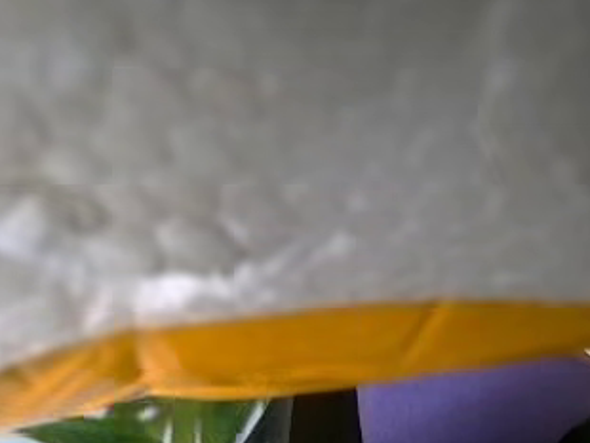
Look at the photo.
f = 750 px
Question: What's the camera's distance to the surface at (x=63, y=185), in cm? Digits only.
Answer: 5.6

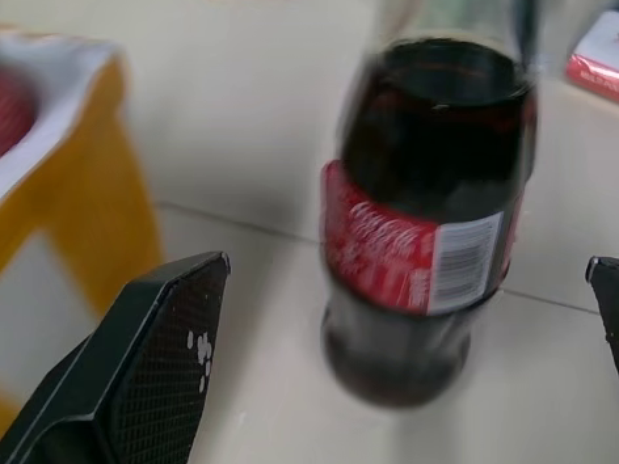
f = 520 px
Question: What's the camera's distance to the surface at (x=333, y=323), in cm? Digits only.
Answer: 20.6

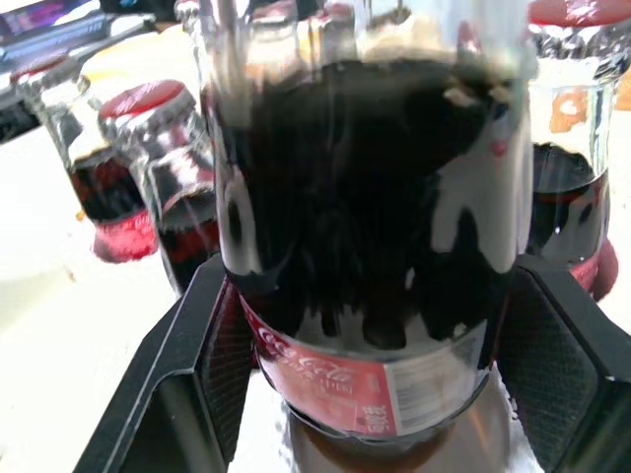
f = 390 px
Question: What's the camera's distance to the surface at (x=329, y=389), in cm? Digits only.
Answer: 6.5

